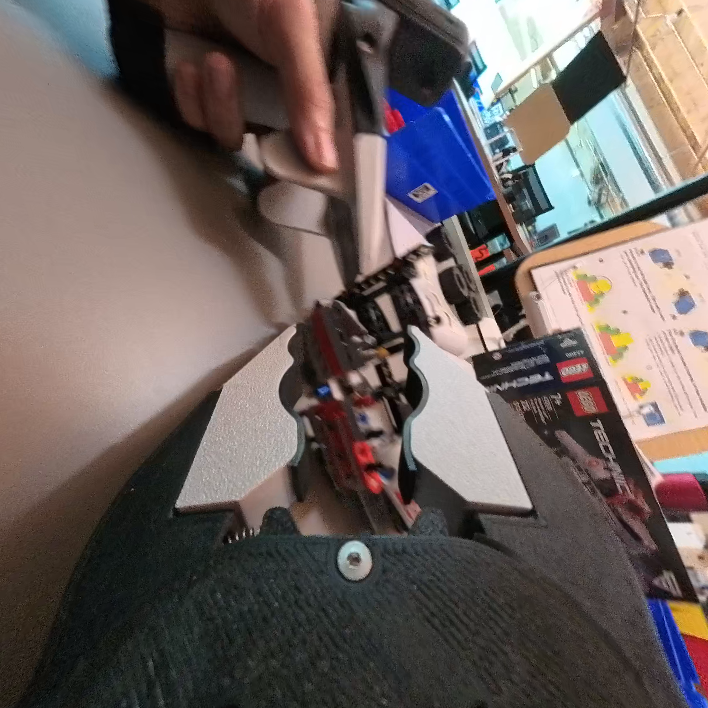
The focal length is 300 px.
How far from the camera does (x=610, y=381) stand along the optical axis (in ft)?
1.421

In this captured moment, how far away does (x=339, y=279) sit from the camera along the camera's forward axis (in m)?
0.247

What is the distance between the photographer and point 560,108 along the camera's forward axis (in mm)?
1538

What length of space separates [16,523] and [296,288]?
161 mm

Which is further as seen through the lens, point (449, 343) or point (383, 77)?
point (449, 343)

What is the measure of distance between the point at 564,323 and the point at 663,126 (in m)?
7.222

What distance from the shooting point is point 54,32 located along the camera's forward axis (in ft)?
0.434

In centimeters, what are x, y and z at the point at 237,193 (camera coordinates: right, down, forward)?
(-7.4, -10.1, 18.8)

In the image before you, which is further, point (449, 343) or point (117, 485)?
point (449, 343)

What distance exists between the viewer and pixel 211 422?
0.080 m

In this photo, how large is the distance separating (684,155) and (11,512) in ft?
24.770

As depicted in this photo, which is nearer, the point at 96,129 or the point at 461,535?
the point at 461,535

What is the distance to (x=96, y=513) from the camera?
9.5 cm

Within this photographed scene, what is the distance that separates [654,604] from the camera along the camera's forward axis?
385 mm

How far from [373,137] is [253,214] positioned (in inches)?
3.62

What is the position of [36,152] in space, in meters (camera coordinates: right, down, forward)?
(-0.121, -0.077, 0.113)

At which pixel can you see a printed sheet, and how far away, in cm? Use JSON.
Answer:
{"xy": [632, 325], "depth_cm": 43.8}

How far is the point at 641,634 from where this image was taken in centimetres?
4.5
